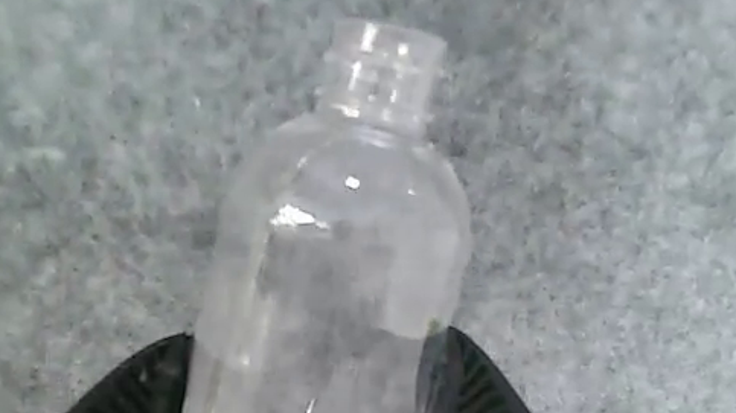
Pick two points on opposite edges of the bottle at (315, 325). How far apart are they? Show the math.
True size ≈ 4.3 cm
Edge pixels: (205, 299), (420, 350)
Apparent size = √((420 - 205)² + (350 - 299)²) = 221 px
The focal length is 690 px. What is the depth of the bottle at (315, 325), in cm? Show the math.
Depth = focal length · true size / apparent size = 690 · 4.3 / 221 = 13.4 cm
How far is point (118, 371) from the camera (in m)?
0.11
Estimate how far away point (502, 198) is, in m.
0.15
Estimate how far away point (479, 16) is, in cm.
13.9
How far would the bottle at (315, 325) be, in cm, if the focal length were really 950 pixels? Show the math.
Depth = focal length · true size / apparent size = 950 · 4.3 / 221 = 18.5 cm
